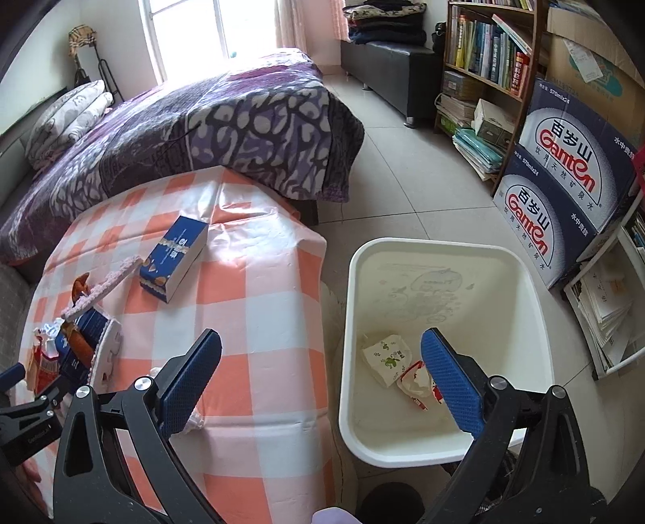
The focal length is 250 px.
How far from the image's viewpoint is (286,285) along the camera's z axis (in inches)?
9.40

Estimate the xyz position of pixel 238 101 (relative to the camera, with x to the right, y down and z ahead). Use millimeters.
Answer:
(-156, -300, 372)

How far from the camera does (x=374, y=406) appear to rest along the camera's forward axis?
0.370 m

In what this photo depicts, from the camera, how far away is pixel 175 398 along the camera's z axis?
64 millimetres

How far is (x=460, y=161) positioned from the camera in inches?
32.43

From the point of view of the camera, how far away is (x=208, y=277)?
24.9 cm

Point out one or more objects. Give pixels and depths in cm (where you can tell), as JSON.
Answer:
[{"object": "purple cover", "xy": [202, 121], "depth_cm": 37.4}, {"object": "white bin", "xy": [536, 306]}, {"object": "white packet", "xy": [387, 357], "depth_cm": 40.1}, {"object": "bookshelf", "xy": [488, 61]}, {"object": "red-white wrapper", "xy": [417, 383], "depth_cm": 36.0}]

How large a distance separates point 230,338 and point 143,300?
133mm

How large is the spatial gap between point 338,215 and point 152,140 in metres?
0.499

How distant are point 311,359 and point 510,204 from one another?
2.455 feet

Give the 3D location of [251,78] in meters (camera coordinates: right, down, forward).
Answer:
(-0.179, -0.463, 0.478)

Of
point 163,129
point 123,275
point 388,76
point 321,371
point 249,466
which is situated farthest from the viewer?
point 388,76

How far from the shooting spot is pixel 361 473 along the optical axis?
309 mm

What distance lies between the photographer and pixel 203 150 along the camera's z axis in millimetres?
396

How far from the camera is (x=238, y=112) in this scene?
375 millimetres

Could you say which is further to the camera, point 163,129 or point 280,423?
point 163,129

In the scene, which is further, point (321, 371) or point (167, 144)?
point (167, 144)

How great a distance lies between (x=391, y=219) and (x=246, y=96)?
467mm
